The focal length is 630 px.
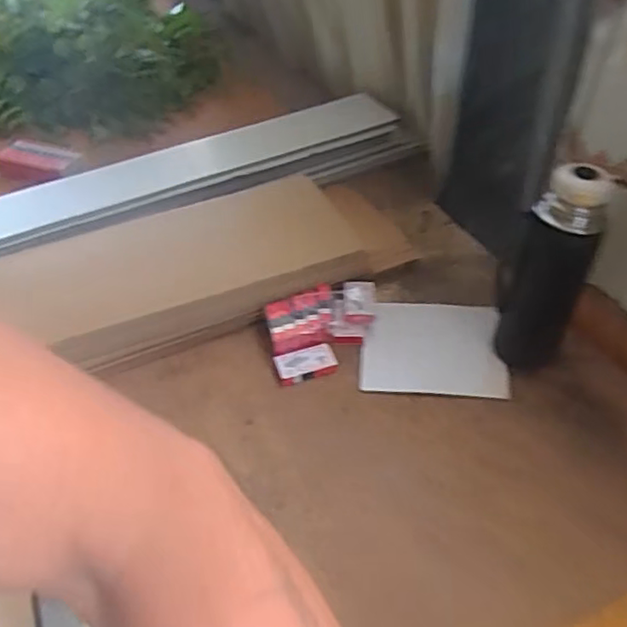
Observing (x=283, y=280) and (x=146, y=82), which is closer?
(x=283, y=280)

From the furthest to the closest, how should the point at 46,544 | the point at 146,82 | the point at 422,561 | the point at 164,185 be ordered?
the point at 146,82, the point at 164,185, the point at 422,561, the point at 46,544

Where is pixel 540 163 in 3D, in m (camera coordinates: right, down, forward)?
(0.310, -0.204, 0.866)

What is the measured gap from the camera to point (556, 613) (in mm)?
561

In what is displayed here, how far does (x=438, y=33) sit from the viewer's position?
904mm

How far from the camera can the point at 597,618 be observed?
1.821ft

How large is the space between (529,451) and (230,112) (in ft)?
2.904

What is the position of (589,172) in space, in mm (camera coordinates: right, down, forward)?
(276, -141, 632)

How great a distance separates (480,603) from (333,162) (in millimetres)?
710

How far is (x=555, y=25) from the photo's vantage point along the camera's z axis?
760mm

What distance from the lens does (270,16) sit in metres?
1.533

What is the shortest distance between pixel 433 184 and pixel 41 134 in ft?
2.358

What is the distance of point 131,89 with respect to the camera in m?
1.193

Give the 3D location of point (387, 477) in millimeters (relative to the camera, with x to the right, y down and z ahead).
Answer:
(76, 169, 655)

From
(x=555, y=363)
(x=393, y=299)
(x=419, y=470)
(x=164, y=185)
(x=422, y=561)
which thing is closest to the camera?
(x=422, y=561)

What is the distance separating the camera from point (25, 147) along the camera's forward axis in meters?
1.114

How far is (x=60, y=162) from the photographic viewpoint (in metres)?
1.077

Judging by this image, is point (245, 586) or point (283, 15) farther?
point (283, 15)

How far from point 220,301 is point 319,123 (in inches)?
16.16

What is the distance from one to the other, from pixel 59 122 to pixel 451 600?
3.552ft

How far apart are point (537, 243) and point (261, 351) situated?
1.152ft

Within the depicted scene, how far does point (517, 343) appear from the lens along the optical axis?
0.743 meters

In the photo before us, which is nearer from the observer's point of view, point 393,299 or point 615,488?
point 615,488
